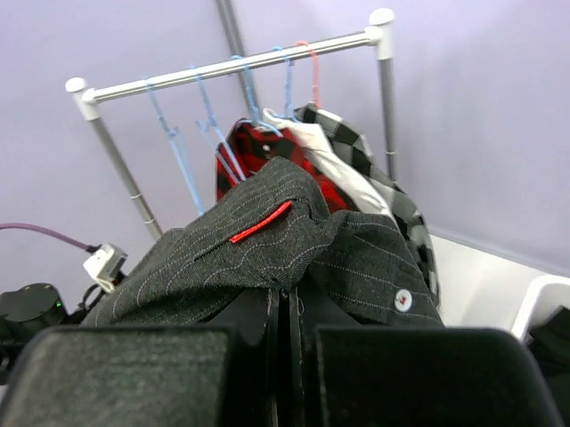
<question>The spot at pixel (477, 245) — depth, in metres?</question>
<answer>0.827 m</answer>
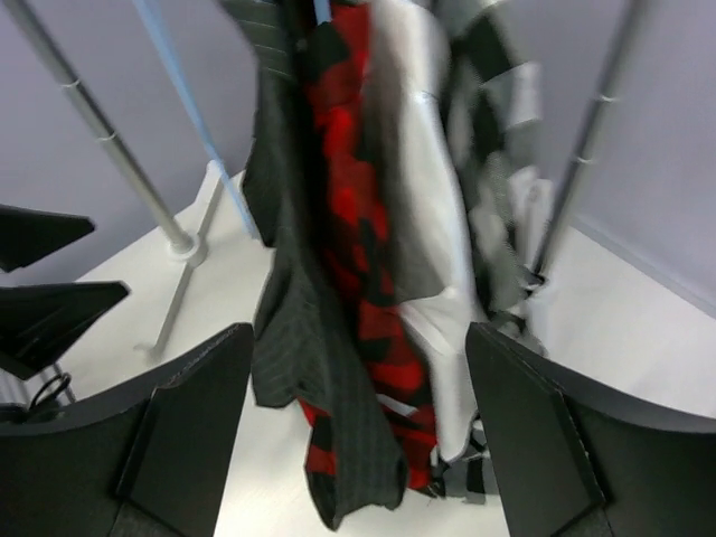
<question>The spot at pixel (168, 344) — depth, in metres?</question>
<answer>0.624 m</answer>
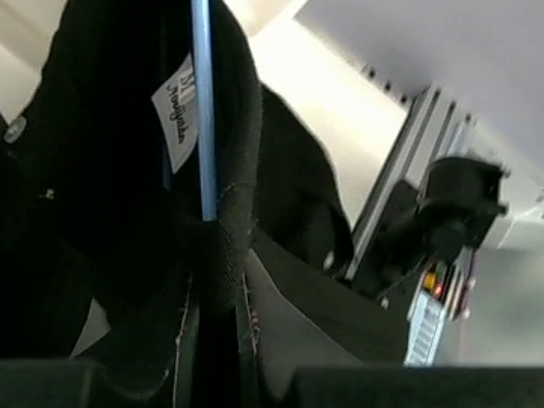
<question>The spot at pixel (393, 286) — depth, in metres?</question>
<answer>0.658 m</answer>
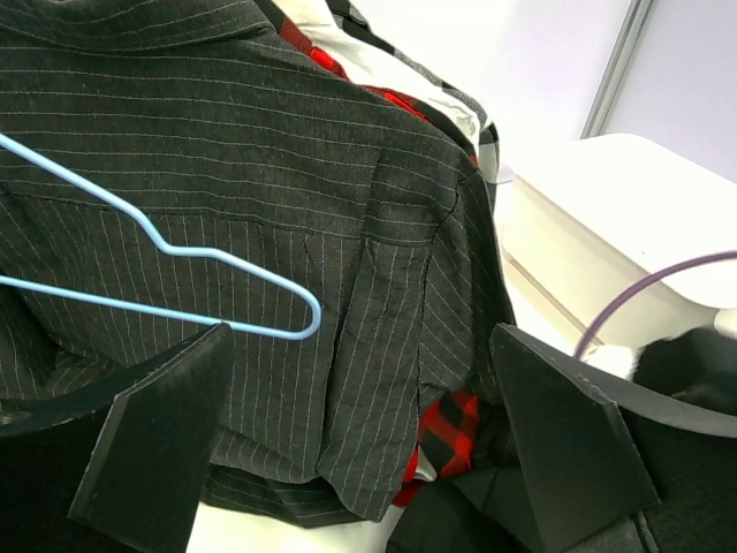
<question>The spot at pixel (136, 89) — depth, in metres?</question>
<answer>0.251 m</answer>
